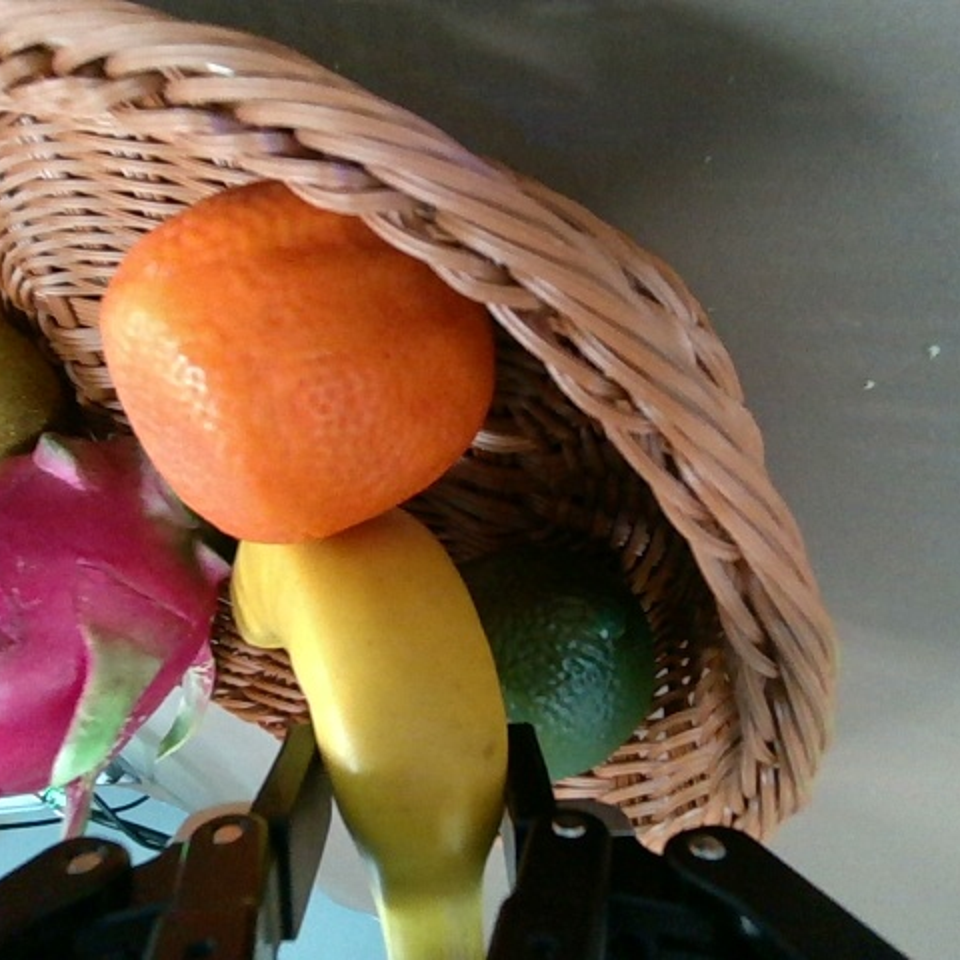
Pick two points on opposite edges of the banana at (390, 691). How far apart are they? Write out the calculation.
Actual size ≈ 7.1 cm
Edges: (321, 540), (483, 894)
Apparent size = √((483 − 321)² + (894 − 540)²) = 389 px
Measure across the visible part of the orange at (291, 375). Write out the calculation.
Actual size ≈ 6.9 cm
Edges: (124, 258), (438, 479)
Apparent size = √((438 − 124)² + (479 − 258)²) = 384 px
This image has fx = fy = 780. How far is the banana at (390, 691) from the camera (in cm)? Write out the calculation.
Distance from the camera = focal length × actual size ÷ apparent size = 780 × 7.1 ÷ 389 = 14.2 cm
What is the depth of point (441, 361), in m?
0.136
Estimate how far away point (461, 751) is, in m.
0.132
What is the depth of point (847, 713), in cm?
23.1
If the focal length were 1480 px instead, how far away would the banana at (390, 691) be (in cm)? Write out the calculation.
Distance from the camera = focal length × actual size ÷ apparent size = 1480 × 7.1 ÷ 389 = 27.0 cm
